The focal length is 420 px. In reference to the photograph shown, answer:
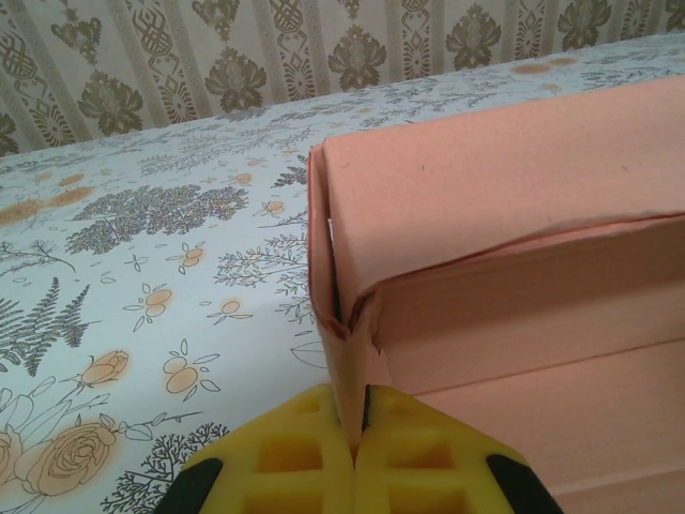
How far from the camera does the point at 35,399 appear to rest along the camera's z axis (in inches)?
6.68

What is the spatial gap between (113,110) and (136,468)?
0.447 meters

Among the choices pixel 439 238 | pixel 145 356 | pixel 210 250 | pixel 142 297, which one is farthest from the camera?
pixel 210 250

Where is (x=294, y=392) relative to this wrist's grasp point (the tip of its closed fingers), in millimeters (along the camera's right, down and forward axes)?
(-21, 17, 64)

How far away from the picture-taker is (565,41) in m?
0.512

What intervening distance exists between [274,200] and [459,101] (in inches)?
8.63

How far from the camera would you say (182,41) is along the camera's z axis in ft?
1.445

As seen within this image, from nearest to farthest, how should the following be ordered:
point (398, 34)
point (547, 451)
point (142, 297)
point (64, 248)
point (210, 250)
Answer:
point (547, 451) < point (142, 297) < point (210, 250) < point (64, 248) < point (398, 34)

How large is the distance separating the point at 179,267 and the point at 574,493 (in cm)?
20.6

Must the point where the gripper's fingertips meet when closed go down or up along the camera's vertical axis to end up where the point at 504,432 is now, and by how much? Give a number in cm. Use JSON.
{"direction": "down", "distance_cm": 2.0}

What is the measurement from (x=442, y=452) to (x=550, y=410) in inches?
3.18

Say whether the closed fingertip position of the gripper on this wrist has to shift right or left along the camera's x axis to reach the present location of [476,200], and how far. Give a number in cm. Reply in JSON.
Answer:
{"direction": "right", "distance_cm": 1.7}

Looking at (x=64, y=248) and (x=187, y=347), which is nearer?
(x=187, y=347)

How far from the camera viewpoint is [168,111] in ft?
1.567

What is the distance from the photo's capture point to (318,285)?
0.184ft

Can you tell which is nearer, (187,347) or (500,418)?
(500,418)

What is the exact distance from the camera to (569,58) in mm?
459

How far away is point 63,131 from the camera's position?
470mm

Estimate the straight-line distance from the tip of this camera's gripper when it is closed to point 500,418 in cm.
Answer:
6.2

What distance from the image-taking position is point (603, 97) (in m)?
0.072

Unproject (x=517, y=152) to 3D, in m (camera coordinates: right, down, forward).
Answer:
(0.028, -0.017, 0.067)

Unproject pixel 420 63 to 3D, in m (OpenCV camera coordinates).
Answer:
(0.088, -0.232, 0.496)

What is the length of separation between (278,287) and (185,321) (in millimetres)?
46

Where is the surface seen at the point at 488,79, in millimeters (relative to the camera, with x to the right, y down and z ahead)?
(149, -186, 434)

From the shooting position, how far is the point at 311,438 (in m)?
0.069

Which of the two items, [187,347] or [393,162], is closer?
[393,162]

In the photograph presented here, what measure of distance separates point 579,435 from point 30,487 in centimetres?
18.1
